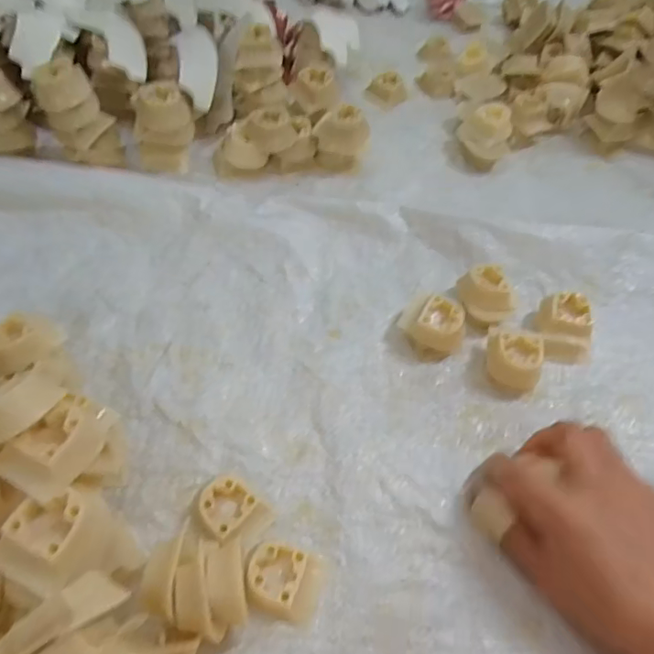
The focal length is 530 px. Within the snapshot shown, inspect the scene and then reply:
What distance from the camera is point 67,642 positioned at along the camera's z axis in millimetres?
194

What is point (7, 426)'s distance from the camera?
240 mm

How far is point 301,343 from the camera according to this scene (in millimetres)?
392

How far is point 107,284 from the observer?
1.361ft

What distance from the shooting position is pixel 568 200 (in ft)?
1.701

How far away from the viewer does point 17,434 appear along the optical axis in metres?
0.243

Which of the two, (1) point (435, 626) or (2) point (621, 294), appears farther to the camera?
(2) point (621, 294)

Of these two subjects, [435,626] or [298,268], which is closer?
[435,626]

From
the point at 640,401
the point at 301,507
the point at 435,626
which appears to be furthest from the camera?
the point at 640,401

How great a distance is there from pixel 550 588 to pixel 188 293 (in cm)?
31.2

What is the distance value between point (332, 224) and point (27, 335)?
24.5cm

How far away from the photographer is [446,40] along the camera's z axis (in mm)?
654

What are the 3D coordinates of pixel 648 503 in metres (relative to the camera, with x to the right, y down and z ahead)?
(0.175, 0.096, 0.286)

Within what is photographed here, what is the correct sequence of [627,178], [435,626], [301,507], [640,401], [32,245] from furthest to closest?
[627,178] > [32,245] > [640,401] > [301,507] > [435,626]

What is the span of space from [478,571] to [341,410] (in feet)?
0.417

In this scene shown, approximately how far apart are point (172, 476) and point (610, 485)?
0.255 m

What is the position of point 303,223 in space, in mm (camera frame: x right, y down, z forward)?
(-20, -87, 444)

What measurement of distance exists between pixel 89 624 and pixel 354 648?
0.144 metres

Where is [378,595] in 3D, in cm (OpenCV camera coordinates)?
(2.9, 15.0, 29.4)

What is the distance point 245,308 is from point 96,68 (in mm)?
286

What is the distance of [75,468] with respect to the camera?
249mm

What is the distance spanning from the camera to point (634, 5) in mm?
597

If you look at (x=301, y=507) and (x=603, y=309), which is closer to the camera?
(x=301, y=507)
